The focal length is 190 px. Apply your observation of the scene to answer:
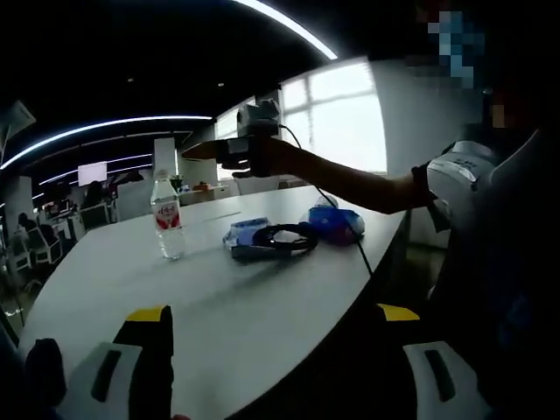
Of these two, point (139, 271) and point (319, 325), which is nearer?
point (319, 325)

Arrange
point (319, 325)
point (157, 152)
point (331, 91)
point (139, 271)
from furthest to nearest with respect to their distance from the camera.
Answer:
point (157, 152)
point (331, 91)
point (139, 271)
point (319, 325)

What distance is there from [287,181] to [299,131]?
968 mm

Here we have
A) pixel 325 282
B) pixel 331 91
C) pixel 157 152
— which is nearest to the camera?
pixel 325 282

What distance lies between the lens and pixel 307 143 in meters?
2.806

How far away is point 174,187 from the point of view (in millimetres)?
3398

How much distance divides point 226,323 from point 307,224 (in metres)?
0.303

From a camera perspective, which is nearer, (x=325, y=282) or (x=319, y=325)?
(x=319, y=325)

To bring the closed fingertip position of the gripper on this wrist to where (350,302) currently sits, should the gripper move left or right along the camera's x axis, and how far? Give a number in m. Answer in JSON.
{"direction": "right", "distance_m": 0.083}

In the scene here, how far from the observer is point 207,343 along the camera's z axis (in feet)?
0.442

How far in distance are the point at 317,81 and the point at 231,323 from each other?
3.275 metres

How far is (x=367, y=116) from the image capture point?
2021 mm

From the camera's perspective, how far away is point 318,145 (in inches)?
105.49

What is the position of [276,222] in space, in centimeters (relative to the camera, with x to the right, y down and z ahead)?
(-0.6, 0.9, 55.1)

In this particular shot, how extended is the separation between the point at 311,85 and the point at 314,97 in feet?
0.835

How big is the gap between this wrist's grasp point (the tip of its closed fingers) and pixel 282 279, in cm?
12.7

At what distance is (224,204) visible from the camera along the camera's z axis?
3.364ft

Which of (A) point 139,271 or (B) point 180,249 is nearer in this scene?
(A) point 139,271

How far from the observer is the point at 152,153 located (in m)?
4.886

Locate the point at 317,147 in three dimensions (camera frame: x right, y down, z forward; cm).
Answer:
(59.6, -112.8, 270.1)

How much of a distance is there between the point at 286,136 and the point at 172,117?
9.323ft

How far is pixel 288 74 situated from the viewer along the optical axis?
101.15 inches

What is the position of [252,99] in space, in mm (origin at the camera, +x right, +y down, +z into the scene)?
(-572, -2589, 3354)

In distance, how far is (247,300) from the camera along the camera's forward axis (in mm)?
204

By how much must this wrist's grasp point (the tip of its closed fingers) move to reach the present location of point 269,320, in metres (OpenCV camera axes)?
(-0.007, 0.052, 0.044)

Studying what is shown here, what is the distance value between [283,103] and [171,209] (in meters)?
3.347

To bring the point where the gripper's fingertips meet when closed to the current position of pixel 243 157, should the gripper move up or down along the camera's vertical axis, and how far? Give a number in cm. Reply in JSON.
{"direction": "up", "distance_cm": 15.9}
